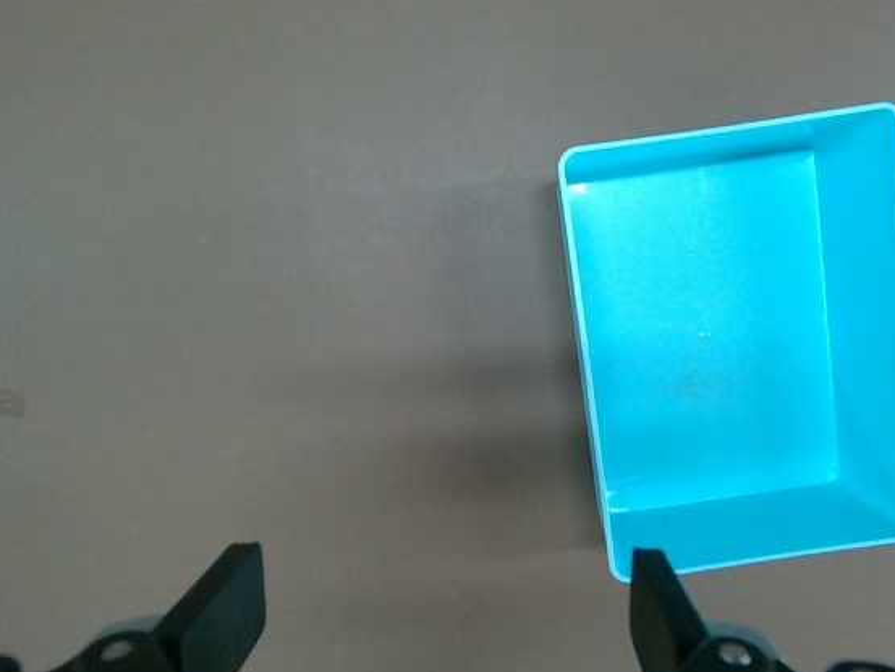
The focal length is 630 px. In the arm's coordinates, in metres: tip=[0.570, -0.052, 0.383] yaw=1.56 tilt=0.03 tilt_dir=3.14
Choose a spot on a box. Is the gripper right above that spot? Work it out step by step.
Box: pixel (709, 352)
Spot straight below the gripper: (478, 365)
Gap right in the picture: about 0.203 m
Gap up in the picture: about 0.010 m
Picture right, in the arm's axes = (cos(yaw), sin(yaw)) = (cos(1.56), sin(1.56)) = (0.011, 1.000)
Picture up, in the arm's axes = (-sin(yaw), cos(yaw)) = (-1.000, 0.011)
Move = gap right * picture right + gap up * picture up = 0.203 * (0.011, 1.000) + 0.010 * (-1.000, 0.011) = (-0.008, 0.203) m
Goal = tip + move = (0.570, -0.052) + (-0.008, 0.203) = (0.562, 0.151) m
Length of the move = sqrt((-0.008)^2 + 0.203^2) = 0.203 m
Lined up (within 0.02 m)? 0.203 >= 0.02, so no
